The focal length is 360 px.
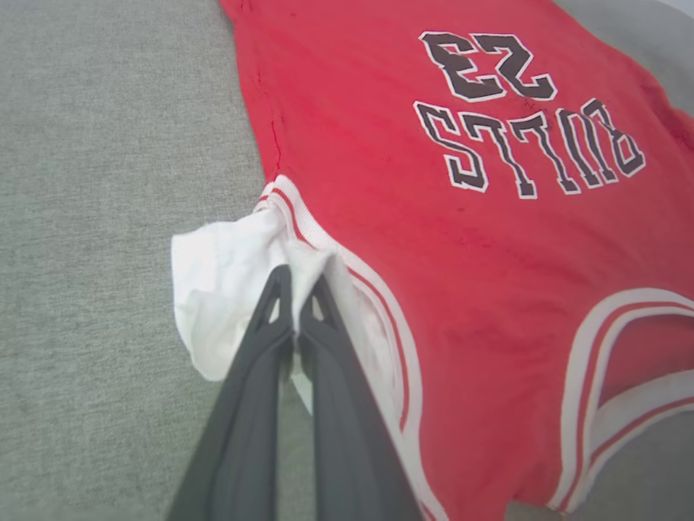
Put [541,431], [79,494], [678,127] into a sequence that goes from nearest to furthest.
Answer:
[79,494] < [541,431] < [678,127]

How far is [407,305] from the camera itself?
0.17 meters

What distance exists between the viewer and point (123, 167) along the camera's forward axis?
16.5 cm

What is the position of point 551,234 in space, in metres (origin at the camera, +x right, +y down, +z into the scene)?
(0.111, -0.014, 0.202)

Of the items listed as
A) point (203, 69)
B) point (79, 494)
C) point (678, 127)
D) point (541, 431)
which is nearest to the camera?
point (79, 494)

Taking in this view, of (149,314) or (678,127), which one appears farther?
(678,127)

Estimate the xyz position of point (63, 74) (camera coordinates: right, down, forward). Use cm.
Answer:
(-16.7, -11.0, 18.5)

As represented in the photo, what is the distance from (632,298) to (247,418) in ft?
0.71

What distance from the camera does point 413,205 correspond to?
19.0 cm

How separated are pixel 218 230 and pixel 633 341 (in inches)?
8.18

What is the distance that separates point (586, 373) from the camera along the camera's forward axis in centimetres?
17.0

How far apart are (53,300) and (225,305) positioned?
0.08 meters

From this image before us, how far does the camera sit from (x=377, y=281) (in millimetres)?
165

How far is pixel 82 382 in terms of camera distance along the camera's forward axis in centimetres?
12.7

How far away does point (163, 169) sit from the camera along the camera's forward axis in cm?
17.0

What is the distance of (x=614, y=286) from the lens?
20.0cm

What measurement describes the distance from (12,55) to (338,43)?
0.692ft

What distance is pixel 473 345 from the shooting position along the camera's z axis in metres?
0.16

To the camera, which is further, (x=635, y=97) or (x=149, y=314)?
(x=635, y=97)

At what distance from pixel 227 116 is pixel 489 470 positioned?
0.21 m

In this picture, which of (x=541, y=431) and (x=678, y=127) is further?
(x=678, y=127)

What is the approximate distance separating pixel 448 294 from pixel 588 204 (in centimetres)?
11.6

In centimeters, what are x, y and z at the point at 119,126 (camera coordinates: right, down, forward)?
(-12.2, -7.2, 17.5)
